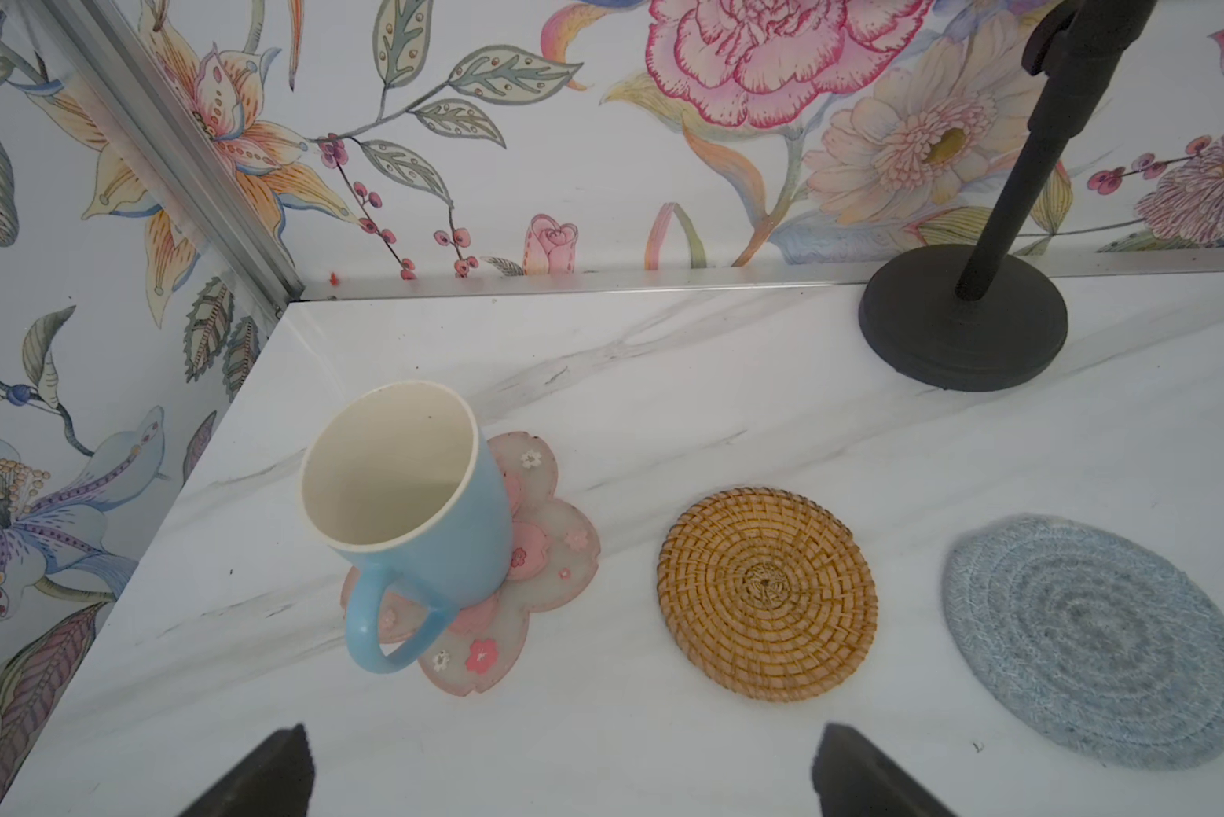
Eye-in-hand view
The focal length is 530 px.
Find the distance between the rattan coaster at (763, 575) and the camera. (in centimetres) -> About 27.8 centimetres.
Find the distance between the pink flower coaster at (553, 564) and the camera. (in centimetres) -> About 30.7 centimetres.
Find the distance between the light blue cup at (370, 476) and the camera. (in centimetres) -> About 27.0 centimetres.
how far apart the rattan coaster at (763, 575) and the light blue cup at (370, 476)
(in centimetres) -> Around 20.9 centimetres.
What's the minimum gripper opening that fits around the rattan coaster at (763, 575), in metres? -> roughly 0.105 metres
